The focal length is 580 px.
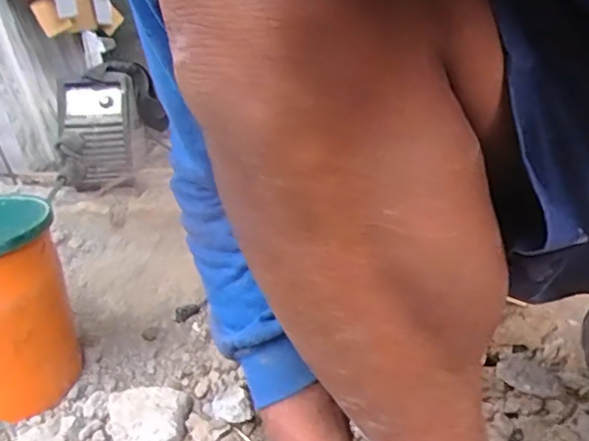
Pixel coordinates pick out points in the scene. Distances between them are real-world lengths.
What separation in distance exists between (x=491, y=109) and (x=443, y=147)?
2.9 cm

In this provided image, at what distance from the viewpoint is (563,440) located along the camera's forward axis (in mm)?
548

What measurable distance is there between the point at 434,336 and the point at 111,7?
5.427ft

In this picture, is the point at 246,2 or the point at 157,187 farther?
the point at 157,187

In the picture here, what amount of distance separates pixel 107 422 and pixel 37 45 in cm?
126.1

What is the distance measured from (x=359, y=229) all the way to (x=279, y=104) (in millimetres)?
60

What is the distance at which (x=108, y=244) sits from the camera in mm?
1073

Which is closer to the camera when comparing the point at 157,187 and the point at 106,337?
the point at 106,337

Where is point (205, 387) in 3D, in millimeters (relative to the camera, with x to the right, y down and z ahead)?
(-103, 193, 685)

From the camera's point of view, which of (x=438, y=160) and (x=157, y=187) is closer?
(x=438, y=160)

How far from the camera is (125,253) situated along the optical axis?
103.6 cm

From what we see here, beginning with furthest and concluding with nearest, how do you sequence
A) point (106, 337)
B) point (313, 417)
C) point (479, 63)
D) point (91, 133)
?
point (91, 133), point (106, 337), point (313, 417), point (479, 63)

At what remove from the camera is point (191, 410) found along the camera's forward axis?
63.2 centimetres

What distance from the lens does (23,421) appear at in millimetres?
652

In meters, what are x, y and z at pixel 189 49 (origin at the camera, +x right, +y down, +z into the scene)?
(-0.033, -0.055, 0.181)

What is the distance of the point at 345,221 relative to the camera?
21.0cm

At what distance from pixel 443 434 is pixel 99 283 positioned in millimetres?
769

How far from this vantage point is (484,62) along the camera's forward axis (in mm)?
204

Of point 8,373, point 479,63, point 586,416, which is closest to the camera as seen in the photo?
point 479,63

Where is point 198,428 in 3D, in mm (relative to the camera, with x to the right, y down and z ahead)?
(-96, 208, 597)

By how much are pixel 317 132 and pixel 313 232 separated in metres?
0.041

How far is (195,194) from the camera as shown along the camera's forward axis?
37.0cm

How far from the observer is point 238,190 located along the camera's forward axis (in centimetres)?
21.8
